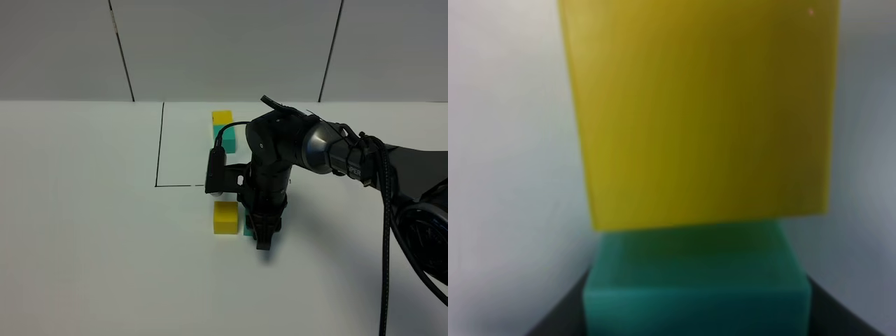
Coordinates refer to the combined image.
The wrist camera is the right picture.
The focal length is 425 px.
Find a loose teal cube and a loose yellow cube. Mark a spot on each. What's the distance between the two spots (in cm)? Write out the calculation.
Loose teal cube: at (697, 287), depth ≈ 8.4 cm
Loose yellow cube: at (700, 113), depth ≈ 7.9 cm
Difference across the image ≈ 3.4 cm
Depth difference = 8.4 - 7.9 = 0.5 cm
Straight-line distance = sqrt(difference across the image^2 + depth difference^2) = sqrt(3.4^2 + 0.5^2) = 3.4 cm
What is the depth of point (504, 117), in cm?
10.6
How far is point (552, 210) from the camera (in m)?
0.115
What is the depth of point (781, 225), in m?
0.118
